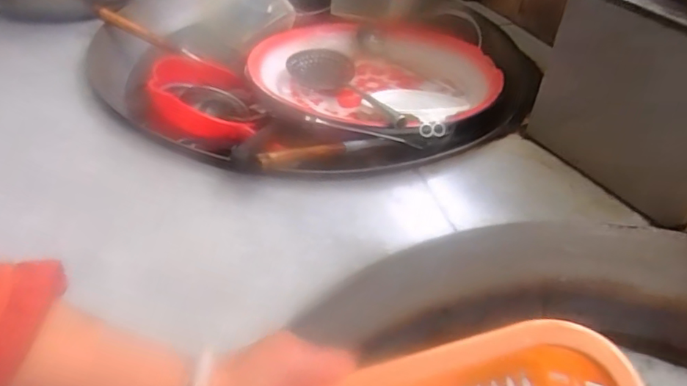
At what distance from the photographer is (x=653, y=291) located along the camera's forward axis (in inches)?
25.90

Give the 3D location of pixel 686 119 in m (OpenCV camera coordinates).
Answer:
(0.396, -0.085, 0.631)

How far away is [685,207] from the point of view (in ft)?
2.152

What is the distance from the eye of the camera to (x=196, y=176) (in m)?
0.709

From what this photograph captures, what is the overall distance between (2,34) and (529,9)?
105.6 cm

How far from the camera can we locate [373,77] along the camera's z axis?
1.063 m

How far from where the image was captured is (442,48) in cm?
114.2

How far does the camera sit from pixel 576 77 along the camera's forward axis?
76.4cm

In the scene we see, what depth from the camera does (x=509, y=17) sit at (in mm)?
1234

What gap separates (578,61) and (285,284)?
50.5 cm

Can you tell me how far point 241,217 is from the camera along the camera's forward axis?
2.173 ft

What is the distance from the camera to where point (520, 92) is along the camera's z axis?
1.009 metres

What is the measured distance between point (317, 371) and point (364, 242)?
0.303m

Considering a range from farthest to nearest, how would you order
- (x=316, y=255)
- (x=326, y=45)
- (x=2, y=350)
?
1. (x=326, y=45)
2. (x=316, y=255)
3. (x=2, y=350)

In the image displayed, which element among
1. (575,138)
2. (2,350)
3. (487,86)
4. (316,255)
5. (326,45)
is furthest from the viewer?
(326,45)

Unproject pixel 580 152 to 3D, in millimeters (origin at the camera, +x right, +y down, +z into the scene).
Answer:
(331, -57, 763)

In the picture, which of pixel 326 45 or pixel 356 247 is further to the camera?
pixel 326 45

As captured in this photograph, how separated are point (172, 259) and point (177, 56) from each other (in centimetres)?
51.1

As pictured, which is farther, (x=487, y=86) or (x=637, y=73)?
(x=487, y=86)

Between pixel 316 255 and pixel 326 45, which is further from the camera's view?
pixel 326 45

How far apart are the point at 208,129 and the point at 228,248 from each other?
0.308 m

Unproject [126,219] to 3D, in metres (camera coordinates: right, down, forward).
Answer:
(-0.257, 0.031, 0.649)
